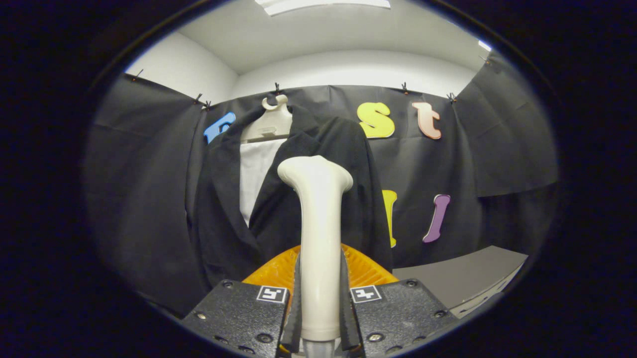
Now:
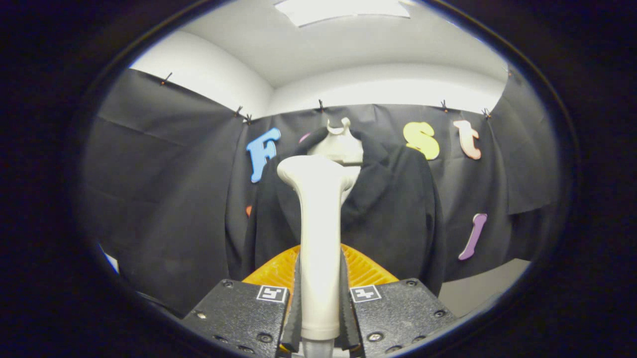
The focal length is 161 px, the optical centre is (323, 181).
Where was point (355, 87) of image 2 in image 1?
[315, 71]
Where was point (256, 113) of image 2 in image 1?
[216, 99]
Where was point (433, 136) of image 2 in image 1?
[388, 115]
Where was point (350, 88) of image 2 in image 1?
[309, 72]
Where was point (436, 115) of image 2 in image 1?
[394, 96]
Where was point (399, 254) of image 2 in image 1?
hidden
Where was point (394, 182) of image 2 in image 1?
[320, 151]
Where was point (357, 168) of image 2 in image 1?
[284, 140]
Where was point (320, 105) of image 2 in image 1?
[276, 88]
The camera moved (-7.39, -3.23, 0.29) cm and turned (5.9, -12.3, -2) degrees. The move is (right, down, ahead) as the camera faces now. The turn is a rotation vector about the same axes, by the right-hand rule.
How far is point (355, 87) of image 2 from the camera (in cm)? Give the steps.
Match in image 1: (315, 71)
Lens distortion: too large to triangulate
Estimated depth ≈ 109.7 cm
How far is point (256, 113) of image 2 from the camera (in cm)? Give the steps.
Match in image 1: (216, 99)
Lens distortion: too large to triangulate
Estimated depth ≈ 151.1 cm
